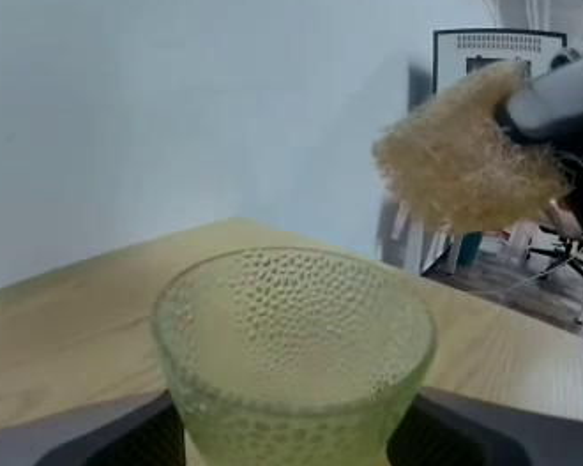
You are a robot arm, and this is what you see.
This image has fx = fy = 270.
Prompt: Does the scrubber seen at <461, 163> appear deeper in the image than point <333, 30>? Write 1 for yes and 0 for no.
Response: 0

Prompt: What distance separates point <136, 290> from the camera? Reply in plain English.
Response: 26.1 cm.

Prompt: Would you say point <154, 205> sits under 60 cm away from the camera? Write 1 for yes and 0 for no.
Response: 1

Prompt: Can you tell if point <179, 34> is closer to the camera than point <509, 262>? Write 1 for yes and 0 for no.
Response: 1

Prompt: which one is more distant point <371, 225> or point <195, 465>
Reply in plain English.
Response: My answer is point <371, 225>.

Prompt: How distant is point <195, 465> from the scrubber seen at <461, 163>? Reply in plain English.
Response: Approximately 18.4 cm.

